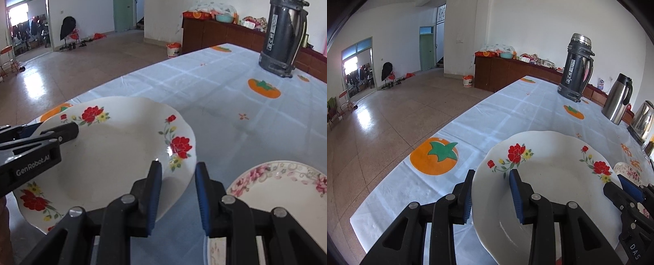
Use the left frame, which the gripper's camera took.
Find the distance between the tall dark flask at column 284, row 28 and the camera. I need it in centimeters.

34.0 cm.

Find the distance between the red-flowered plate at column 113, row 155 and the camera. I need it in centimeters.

17.1 cm.

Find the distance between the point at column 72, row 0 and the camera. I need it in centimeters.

331.7 cm.

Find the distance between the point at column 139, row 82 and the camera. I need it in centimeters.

36.4 cm.

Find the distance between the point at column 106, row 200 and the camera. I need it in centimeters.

13.6 cm.

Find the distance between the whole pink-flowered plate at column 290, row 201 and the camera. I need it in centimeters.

14.3 cm.

